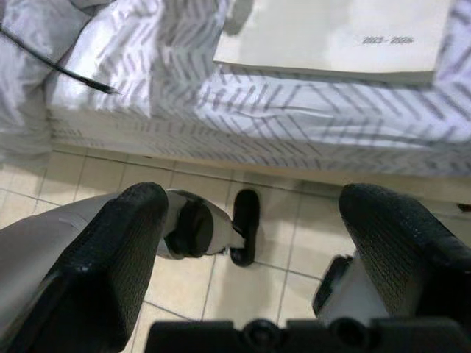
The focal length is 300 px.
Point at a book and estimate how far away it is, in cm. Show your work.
Position in the image: (386, 40)
Endpoints: (219, 41), (441, 41)
Span in pixels = 441 - 219 = 222 px
Actual span: about 20.3 cm
Depth = focal length * actual span / span in pixels = 300 * 20.3 / 222 = 27.4 cm
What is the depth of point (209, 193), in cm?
78.8
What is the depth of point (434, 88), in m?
0.245
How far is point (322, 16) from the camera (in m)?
0.275
